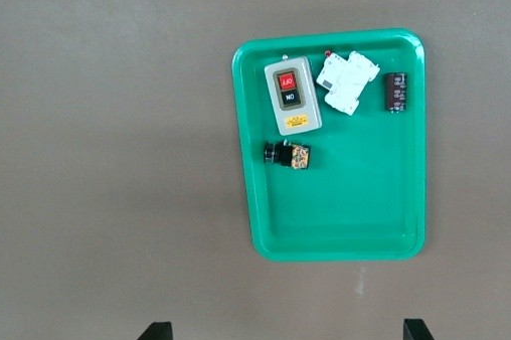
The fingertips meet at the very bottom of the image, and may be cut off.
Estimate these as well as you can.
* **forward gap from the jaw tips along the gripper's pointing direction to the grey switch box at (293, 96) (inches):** 14.6
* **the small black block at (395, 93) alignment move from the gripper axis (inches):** 4.7 right; 5.8 up
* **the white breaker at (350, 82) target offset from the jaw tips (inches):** 2.3 right; 6.3 up; 14.8 forward
